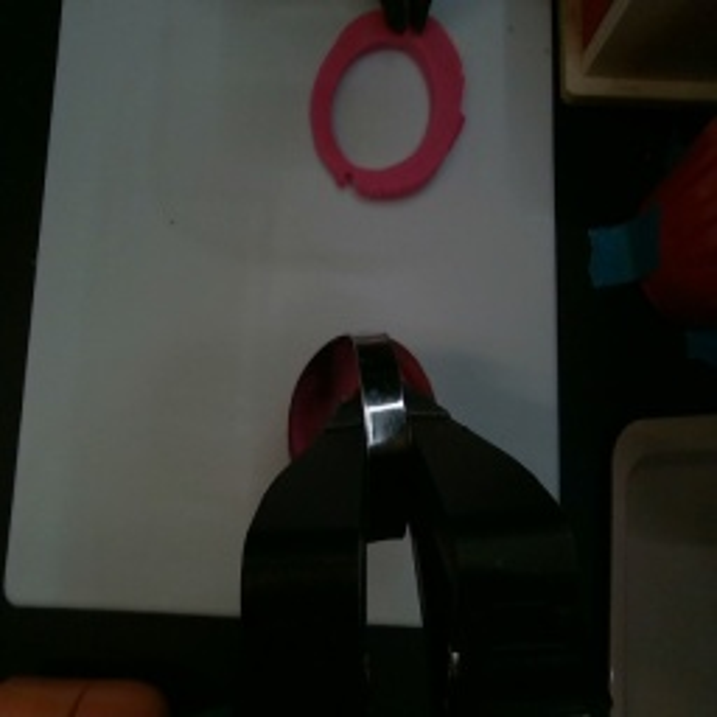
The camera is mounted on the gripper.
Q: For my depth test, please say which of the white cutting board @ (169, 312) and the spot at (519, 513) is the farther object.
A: the white cutting board @ (169, 312)
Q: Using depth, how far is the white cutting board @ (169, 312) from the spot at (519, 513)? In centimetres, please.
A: roughly 18.2 cm
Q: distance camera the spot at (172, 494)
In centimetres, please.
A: roughly 20.0 cm
